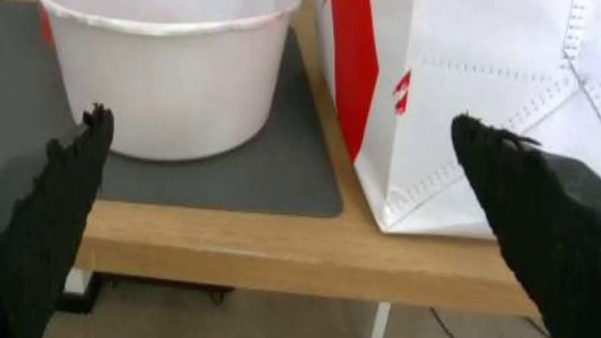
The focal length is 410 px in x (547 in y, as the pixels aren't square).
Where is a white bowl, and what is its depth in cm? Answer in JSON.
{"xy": [168, 40], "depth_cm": 27.9}
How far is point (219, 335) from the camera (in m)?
1.20
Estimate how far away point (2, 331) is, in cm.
7.4
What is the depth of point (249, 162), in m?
0.36
